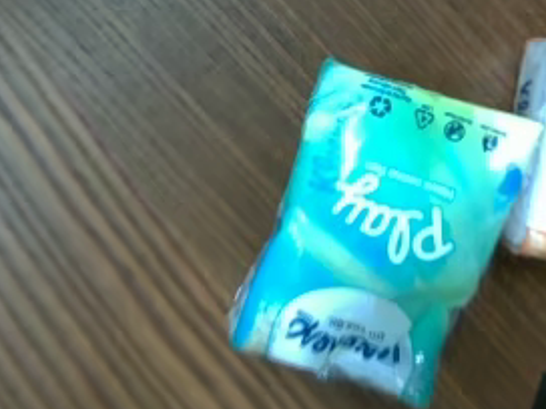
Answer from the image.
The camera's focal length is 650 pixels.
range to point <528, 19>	17.7 centimetres
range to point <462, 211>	14.6 centimetres
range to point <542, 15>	17.7 centimetres
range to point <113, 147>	17.7 centimetres
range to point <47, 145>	17.6 centimetres
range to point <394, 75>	17.7 centimetres
